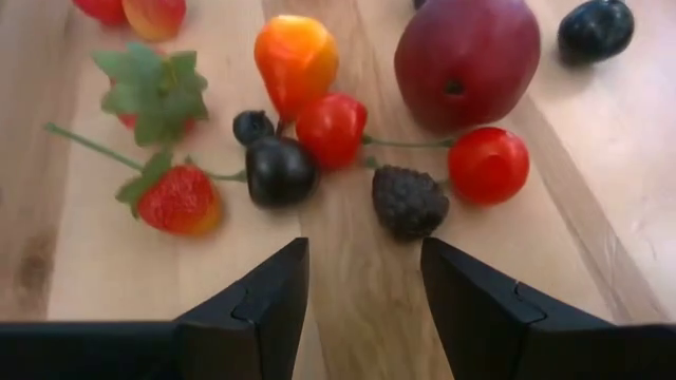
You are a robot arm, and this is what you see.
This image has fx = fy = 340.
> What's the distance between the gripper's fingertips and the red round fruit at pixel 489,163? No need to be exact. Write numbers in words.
Five centimetres.
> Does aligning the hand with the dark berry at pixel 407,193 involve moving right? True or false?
True.
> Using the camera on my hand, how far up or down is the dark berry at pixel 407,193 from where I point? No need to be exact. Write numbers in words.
Up by two centimetres.
